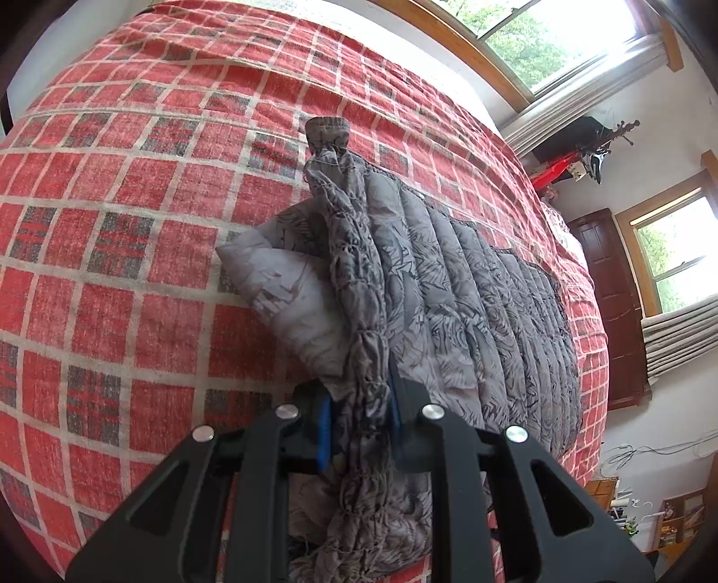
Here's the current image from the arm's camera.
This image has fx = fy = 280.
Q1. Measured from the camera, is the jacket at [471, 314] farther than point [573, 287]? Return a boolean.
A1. False

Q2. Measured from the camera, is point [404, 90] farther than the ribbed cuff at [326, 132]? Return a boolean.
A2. True

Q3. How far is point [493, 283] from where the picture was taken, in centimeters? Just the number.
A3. 21

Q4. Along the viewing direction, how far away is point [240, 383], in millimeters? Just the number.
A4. 142

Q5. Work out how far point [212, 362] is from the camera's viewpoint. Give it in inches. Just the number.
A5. 5

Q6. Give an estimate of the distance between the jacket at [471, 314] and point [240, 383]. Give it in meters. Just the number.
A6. 0.15

